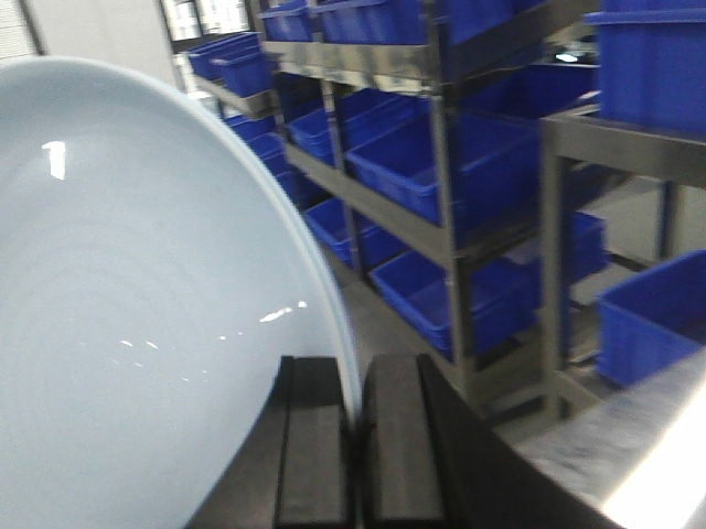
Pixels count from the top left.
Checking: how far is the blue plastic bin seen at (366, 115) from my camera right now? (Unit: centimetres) 187.0
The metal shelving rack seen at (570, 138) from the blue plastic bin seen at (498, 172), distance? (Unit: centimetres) 40.8
